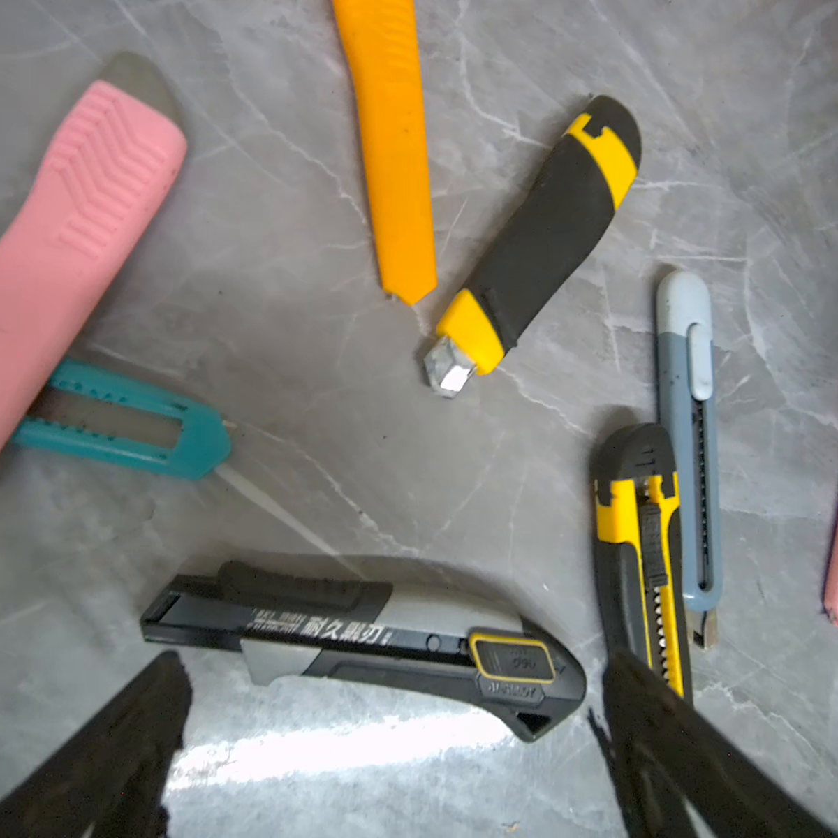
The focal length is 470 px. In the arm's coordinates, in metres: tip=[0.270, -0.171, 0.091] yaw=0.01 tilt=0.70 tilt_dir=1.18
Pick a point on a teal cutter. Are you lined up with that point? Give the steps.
Teal cutter: pixel (133, 427)
Spot straight below the gripper: (331, 609)
Gap right in the image ≈ -0.064 m
Gap up in the image ≈ 0.056 m
Image right, in the arm's axes = (cos(yaw), sin(yaw)) = (cos(0.01), sin(0.01)) = (1.000, 0.010)
Image up, in the arm's axes = (-sin(yaw), cos(yaw)) = (-0.010, 1.000)
Move = gap right × image right + gap up × image up = -0.064 × (1.000, 0.010) + 0.056 × (-0.010, 1.000) = (-0.065, 0.055) m
Goal = tip + move = (0.270, -0.171) + (-0.065, 0.055) = (0.205, -0.116) m
Distance to move = √((-0.065)² + 0.055²) = 0.085 m
Lined up (within 0.02 m)? 0.085 ≥ 0.02, so no
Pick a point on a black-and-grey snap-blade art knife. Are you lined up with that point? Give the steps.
Black-and-grey snap-blade art knife: pixel (357, 638)
Spot straight below the gripper: (331, 609)
Gap right in the image ≈ 0.011 m
Gap up in the image ≈ -0.010 m
Image right, in the arm's axes = (cos(yaw), sin(yaw)) = (cos(0.01), sin(0.01)) = (1.000, 0.010)
Image up, in the arm's axes = (-sin(yaw), cos(yaw)) = (-0.010, 1.000)
Move = gap right × image right + gap up × image up = 0.011 × (1.000, 0.010) + (-0.010) × (-0.010, 1.000) = (0.011, -0.010) m
Goal = tip + move = (0.270, -0.171) + (0.011, -0.010) = (0.281, -0.181) m
Distance to move = √(0.011² + (-0.010)²) = 0.015 m
Lined up (within 0.02 m)? 0.015 < 0.02, so yes
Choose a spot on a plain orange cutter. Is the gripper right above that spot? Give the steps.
Plain orange cutter: pixel (393, 145)
Spot straight below the gripper: (331, 609)
Gap right in the image ≈ 0.022 m
Gap up in the image ≈ 0.165 m
Image right, in the arm's axes = (cos(yaw), sin(yaw)) = (cos(0.01), sin(0.01)) = (1.000, 0.010)
Image up, in the arm's axes = (-sin(yaw), cos(yaw)) = (-0.010, 1.000)
Move = gap right × image right + gap up × image up = 0.022 × (1.000, 0.010) + 0.165 × (-0.010, 1.000) = (0.020, 0.165) m
Goal = tip + move = (0.270, -0.171) + (0.020, 0.165) = (0.290, -0.006) m
Distance to move = √(0.020² + 0.165²) = 0.166 m
Lined up (within 0.02 m)? 0.166 ≥ 0.02, so no
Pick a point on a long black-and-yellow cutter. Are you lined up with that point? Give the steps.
Long black-and-yellow cutter: pixel (641, 551)
Spot straight below the gripper: (331, 609)
Gap right in the image ≈ 0.130 m
Gap up in the image ≈ 0.014 m
Image right, in the arm's axes = (cos(yaw), sin(yaw)) = (cos(0.01), sin(0.01)) = (1.000, 0.010)
Image up, in the arm's axes = (-sin(yaw), cos(yaw)) = (-0.010, 1.000)
Move = gap right × image right + gap up × image up = 0.130 × (1.000, 0.010) + 0.014 × (-0.010, 1.000) = (0.130, 0.015) m
Goal = tip + move = (0.270, -0.171) + (0.130, 0.015) = (0.400, -0.156) m
Distance to move = √(0.130² + 0.015²) = 0.131 m
Lined up (within 0.02 m)? 0.131 ≥ 0.02, so no
